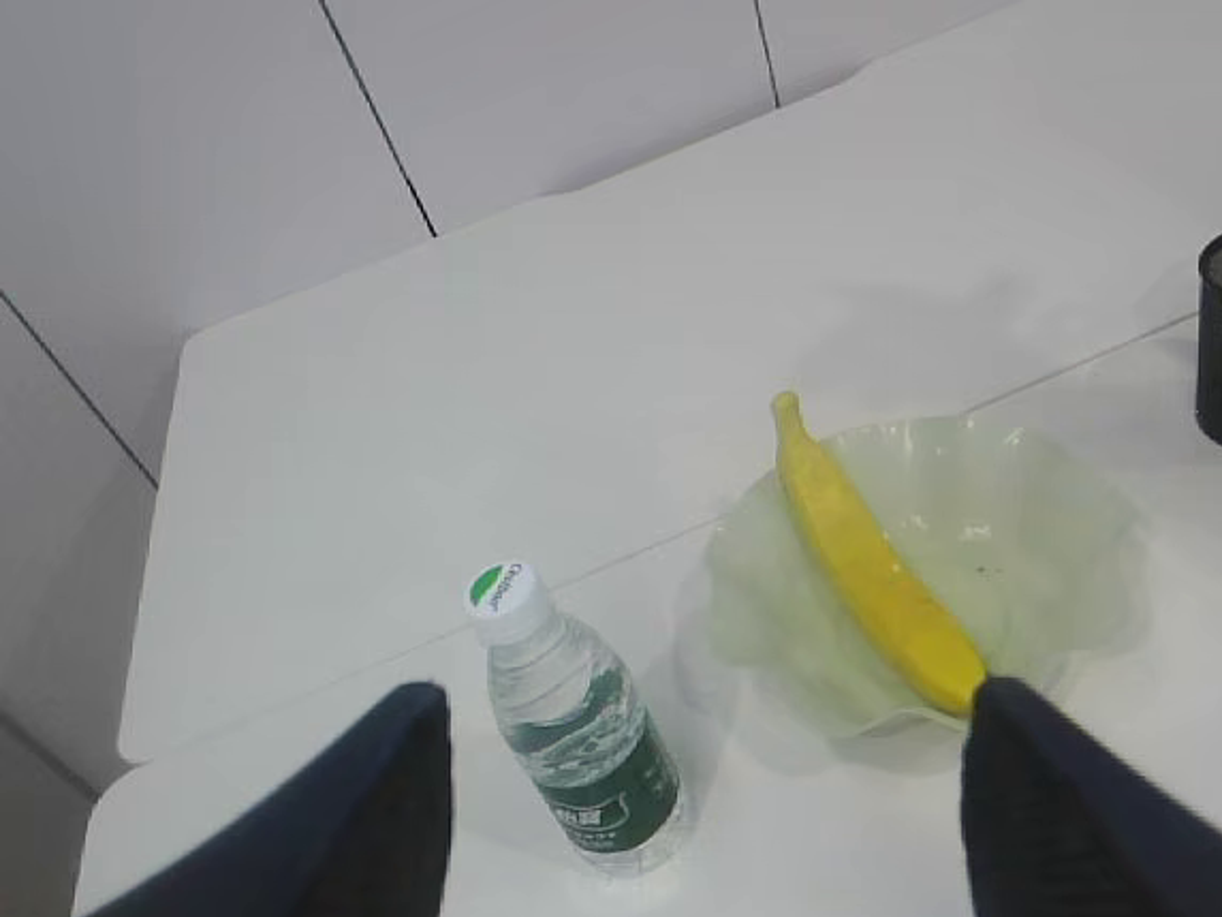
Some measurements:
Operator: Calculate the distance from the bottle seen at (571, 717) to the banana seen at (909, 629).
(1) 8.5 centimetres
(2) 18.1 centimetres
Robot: 2
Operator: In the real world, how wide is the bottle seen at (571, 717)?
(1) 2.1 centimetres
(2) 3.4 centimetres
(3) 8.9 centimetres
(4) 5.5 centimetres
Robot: 4
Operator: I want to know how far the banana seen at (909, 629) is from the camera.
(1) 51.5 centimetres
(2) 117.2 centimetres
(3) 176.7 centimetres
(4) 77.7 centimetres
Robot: 1
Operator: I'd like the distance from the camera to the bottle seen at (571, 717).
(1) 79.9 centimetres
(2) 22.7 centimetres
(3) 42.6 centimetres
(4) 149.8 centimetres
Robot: 3
